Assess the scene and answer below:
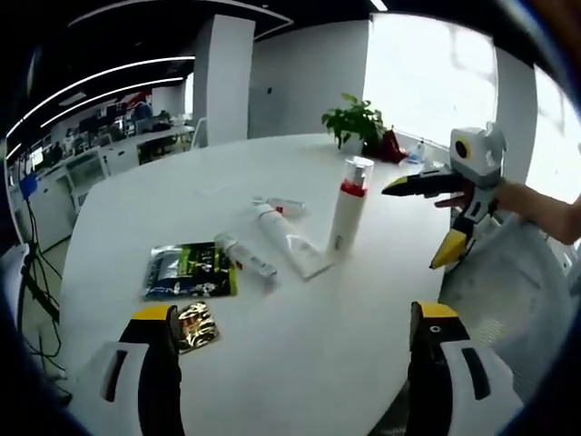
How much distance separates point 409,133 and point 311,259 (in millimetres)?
2382

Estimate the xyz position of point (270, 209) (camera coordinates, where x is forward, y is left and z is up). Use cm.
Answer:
(38.9, 4.7, 1.7)

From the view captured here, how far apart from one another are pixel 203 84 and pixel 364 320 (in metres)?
3.078

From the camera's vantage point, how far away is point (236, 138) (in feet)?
9.199

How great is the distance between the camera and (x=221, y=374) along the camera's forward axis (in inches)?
5.77

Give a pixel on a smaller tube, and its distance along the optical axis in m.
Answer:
(245, 257), 0.270 m

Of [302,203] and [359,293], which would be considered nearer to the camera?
[359,293]

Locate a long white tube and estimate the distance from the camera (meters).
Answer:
(290, 238), 0.328 meters

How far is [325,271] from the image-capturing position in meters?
0.297

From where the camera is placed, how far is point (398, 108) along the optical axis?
1.852 m

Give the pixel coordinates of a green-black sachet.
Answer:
(192, 270)

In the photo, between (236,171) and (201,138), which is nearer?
(236,171)

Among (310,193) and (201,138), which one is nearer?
(310,193)

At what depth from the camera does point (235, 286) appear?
0.842 feet

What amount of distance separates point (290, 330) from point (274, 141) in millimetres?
1159

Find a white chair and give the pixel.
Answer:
(509,282)

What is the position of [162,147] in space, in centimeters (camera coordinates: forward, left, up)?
(247.4, 216.3, 115.8)

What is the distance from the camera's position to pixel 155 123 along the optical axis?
2210 millimetres

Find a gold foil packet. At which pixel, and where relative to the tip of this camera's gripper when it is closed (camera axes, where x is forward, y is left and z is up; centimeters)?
(196, 325), offset (6.7, 12.0, -8.5)

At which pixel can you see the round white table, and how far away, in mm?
[181, 190], 506 mm

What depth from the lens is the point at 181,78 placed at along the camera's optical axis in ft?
12.177

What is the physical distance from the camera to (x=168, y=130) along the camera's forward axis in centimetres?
212.1

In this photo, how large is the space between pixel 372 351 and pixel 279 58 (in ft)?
12.568
